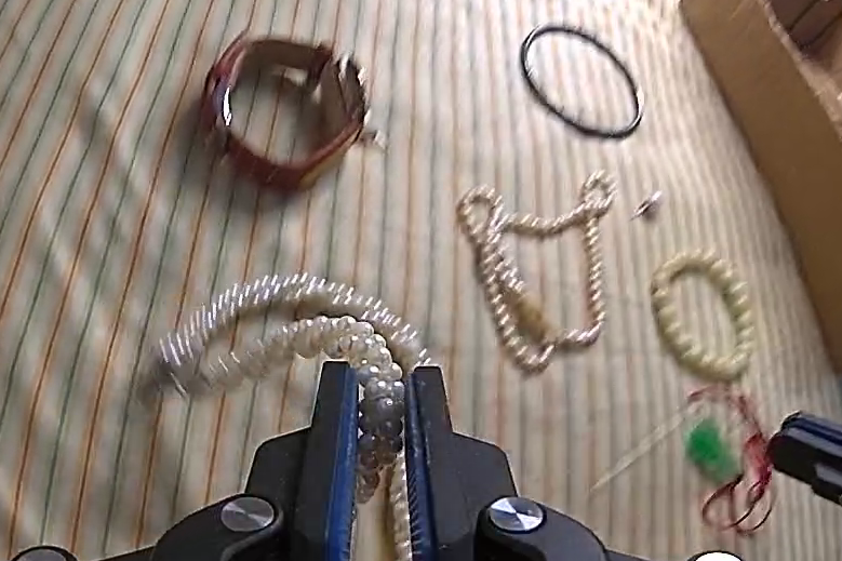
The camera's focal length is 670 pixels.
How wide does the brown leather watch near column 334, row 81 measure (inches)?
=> 2.3 in
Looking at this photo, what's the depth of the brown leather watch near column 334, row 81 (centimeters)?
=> 24.2 cm
